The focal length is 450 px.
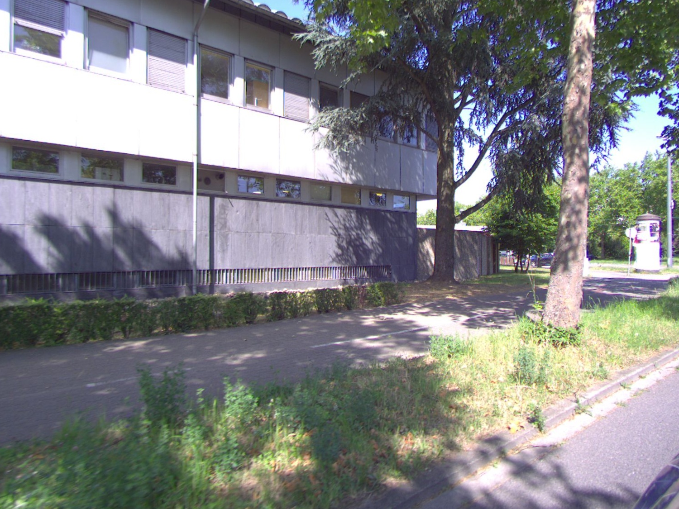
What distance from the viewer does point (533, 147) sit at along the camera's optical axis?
1699 centimetres

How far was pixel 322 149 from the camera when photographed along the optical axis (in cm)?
1585

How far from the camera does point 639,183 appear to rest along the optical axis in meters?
70.9

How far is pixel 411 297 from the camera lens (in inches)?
501

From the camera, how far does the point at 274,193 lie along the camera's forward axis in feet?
49.9

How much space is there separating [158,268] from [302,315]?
5265 mm

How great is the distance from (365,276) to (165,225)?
26.9ft

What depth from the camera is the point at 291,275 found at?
15.7 metres

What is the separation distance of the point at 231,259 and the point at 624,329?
10.4 meters

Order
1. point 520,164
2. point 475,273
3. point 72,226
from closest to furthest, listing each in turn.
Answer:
point 72,226 < point 520,164 < point 475,273

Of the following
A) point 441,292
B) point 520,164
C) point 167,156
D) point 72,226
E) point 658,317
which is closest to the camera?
point 658,317

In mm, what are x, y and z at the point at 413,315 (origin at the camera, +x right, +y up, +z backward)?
(1618, -1276, -9948)

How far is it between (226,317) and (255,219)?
6616 mm

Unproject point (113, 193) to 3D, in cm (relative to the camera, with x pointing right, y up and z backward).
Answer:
(-606, 158, -1177)

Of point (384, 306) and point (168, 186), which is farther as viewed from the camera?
point (168, 186)

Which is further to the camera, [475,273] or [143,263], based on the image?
[475,273]

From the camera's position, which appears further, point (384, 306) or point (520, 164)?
point (520, 164)

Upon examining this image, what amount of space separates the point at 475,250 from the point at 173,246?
51.4 ft

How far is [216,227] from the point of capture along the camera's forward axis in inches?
540

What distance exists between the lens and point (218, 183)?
1387 centimetres

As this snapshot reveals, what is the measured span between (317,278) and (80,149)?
8.57 meters

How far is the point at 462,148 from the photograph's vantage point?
45.0ft

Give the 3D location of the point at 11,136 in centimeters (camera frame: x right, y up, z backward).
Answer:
(-744, 257, -986)
